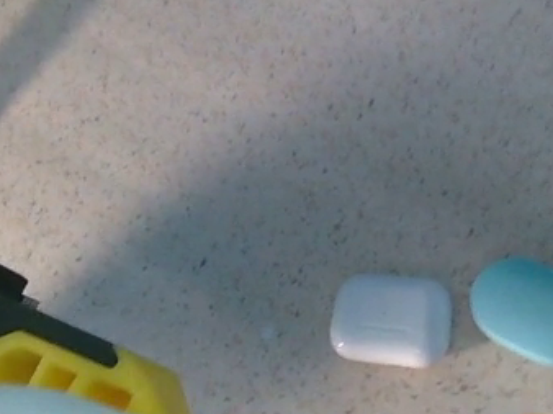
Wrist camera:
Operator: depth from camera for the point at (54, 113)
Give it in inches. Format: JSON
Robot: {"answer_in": 20}
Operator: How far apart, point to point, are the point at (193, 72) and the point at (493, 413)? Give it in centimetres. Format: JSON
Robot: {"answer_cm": 30}
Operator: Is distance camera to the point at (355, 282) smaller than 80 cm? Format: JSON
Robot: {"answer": true}
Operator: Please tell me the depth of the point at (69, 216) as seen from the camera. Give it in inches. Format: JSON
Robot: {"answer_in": 18}
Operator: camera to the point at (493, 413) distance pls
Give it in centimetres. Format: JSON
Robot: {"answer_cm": 29}
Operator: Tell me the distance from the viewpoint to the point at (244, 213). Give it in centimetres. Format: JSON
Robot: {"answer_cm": 39}
